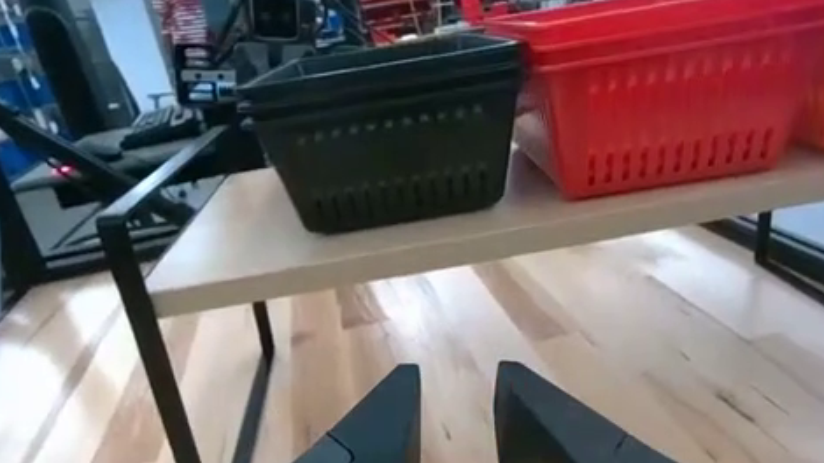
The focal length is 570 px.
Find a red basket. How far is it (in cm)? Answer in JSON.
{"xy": [661, 100], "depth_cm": 22.6}
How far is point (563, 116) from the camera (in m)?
0.227
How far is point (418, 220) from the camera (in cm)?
25.5
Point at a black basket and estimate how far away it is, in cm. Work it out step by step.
Position in the image: (381, 120)
Endpoints: (267, 153), (513, 116)
Size in the image = √((513 − 267)² + (153 − 116)²) = 249 px
True size ≈ 10.0 cm
Depth = focal length × true size / size in the image = 570 × 10.0 / 249 = 22.9 cm
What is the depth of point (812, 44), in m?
0.222
